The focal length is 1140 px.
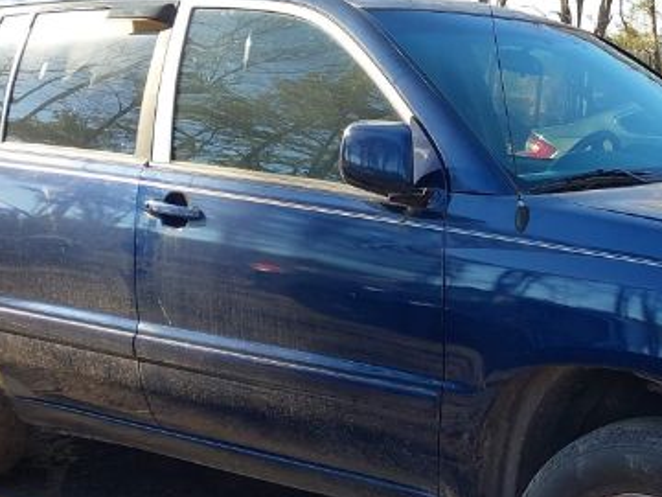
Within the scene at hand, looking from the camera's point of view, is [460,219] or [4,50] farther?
[4,50]

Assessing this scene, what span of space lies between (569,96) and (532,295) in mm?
1050

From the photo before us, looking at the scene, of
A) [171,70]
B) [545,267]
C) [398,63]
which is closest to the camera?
[545,267]

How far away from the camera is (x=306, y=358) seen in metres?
3.27

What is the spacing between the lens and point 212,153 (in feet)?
12.1

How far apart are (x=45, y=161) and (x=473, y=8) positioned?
5.12 feet

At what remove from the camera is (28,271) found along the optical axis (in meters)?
4.09

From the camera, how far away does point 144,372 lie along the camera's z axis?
374cm

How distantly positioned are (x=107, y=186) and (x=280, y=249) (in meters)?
0.82

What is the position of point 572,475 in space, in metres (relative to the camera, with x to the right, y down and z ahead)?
(0.59, 0.55, 2.69)

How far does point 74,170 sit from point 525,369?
1.88 meters

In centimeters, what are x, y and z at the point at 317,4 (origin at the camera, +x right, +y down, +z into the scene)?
(-3, -74, 361)

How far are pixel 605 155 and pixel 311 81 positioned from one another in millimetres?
915

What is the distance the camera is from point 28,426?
4.56m

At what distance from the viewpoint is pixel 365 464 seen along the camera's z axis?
322cm

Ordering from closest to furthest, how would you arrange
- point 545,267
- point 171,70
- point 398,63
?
point 545,267
point 398,63
point 171,70

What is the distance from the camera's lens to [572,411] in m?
2.94

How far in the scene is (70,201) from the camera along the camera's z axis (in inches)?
156

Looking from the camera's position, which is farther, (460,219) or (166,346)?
(166,346)

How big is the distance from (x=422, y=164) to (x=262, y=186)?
602 millimetres

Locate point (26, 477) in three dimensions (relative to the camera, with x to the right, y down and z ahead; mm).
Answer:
(-1228, 938, 4782)

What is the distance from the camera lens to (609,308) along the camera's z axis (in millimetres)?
2638

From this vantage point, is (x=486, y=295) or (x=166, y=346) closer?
(x=486, y=295)
